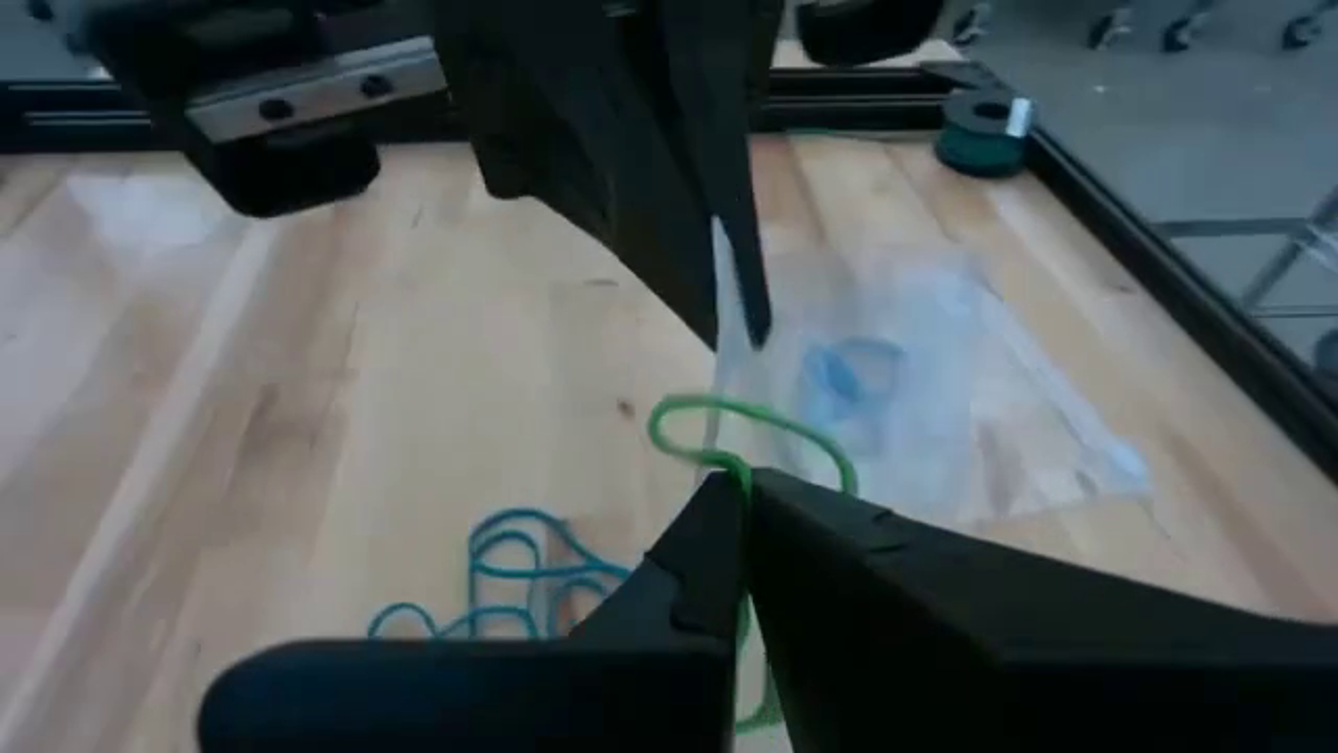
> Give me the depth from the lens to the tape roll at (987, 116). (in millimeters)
491 mm.
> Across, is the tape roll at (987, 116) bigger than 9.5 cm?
No.
